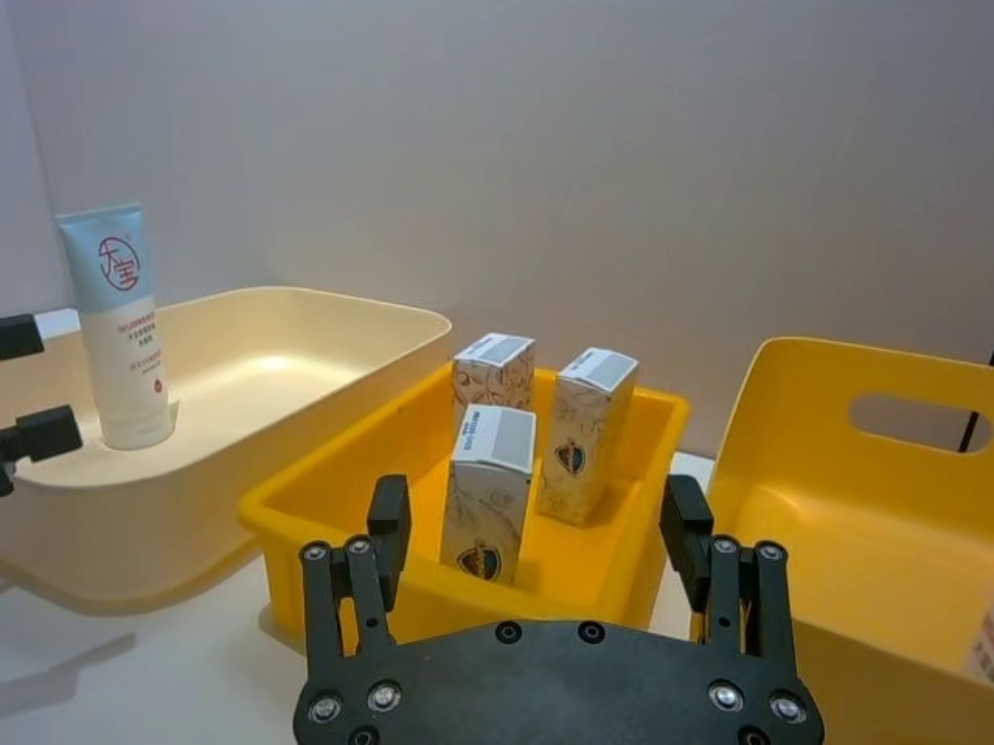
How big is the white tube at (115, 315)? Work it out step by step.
Real size ≈ 17.4 cm
Edge pixels: (98, 211), (137, 447)
Size in the image = sqrt((137 - 98)^2 + (447 - 211)^2) = 239 px
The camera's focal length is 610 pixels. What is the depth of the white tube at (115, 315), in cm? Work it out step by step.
Depth = focal length * real size / size in the image = 610 * 17.4 / 239 = 44.4 cm
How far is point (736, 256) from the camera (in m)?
0.44
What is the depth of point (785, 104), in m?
0.40
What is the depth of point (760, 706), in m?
0.11
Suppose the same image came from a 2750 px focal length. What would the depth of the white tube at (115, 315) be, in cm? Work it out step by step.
Depth = focal length * real size / size in the image = 2750 * 17.4 / 239 = 200.2 cm
